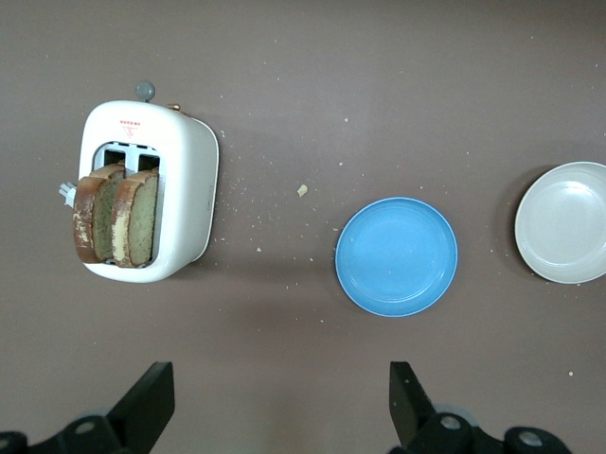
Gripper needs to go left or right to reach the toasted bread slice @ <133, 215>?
Left.
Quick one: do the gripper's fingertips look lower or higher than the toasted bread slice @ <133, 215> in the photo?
Lower.
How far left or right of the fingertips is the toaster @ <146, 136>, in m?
0.179 metres left.
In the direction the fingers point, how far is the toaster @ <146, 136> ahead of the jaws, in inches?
About 11.0 inches.
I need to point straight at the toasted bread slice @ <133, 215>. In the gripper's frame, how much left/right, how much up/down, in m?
0.172 metres left, 0.059 metres up.
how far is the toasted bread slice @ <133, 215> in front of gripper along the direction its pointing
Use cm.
About 22.8 centimetres.
